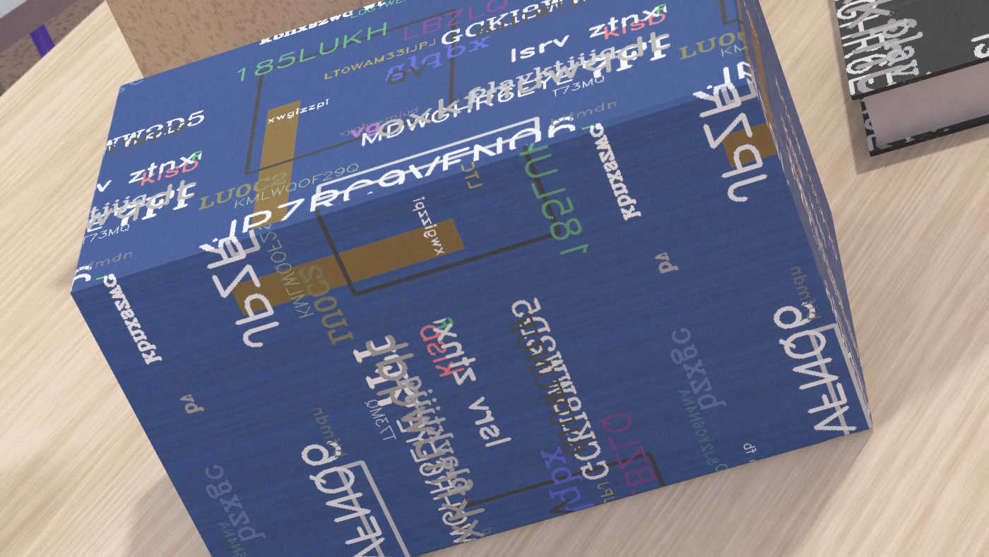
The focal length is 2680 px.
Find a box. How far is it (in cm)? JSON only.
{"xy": [466, 270], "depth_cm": 43.7}
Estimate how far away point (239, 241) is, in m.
0.434
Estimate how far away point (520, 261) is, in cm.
43.6
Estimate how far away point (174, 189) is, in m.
0.454
